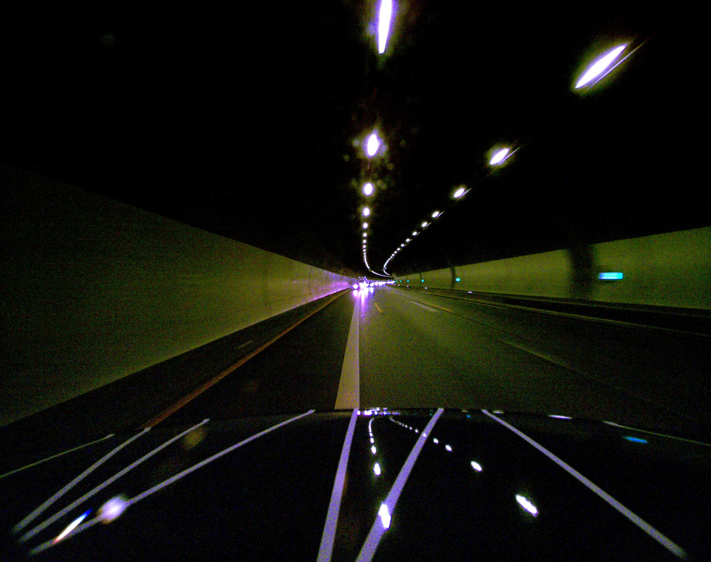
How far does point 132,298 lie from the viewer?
4694mm

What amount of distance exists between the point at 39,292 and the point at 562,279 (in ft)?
68.3

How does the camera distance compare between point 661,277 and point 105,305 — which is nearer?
point 105,305

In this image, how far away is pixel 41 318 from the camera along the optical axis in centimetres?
335

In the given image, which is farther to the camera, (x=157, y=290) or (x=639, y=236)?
(x=639, y=236)

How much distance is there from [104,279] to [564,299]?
20.0m

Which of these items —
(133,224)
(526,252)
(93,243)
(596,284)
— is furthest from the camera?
(526,252)

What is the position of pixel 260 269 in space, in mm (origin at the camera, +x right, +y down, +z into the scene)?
(-4114, -597, 10677)

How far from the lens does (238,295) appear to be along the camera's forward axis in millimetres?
8745

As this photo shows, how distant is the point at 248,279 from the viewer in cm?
955

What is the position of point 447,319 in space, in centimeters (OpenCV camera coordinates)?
(387, 152, 1067)

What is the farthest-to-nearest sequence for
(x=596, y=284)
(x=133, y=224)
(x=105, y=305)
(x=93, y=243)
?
(x=596, y=284) > (x=133, y=224) > (x=105, y=305) > (x=93, y=243)

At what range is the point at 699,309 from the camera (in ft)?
29.7

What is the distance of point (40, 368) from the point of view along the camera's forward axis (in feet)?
10.7

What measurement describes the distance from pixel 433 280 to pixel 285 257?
35073 mm

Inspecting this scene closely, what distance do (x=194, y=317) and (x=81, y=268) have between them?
2.79m

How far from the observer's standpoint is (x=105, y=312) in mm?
4192

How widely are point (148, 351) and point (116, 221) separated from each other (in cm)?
244

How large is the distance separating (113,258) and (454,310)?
1358 cm

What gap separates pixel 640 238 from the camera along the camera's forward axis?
10831 mm

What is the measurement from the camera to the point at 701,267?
9172 mm

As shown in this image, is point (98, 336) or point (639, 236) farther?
point (639, 236)

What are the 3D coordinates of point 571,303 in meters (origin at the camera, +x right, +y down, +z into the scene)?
(12.31, 1.15, 14.29)
